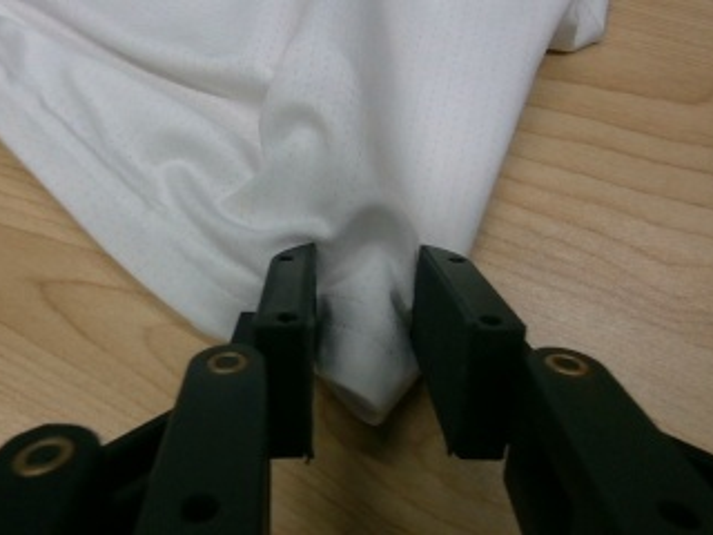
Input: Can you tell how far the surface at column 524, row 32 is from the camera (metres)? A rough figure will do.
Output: About 0.13 metres
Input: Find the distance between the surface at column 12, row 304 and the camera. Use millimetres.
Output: About 112 millimetres
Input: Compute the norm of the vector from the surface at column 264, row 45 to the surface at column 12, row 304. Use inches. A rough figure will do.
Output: About 4 inches
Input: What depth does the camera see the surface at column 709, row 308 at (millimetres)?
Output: About 122 millimetres
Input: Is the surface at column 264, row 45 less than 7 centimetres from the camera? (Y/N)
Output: N
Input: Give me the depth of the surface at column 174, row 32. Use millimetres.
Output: About 136 millimetres
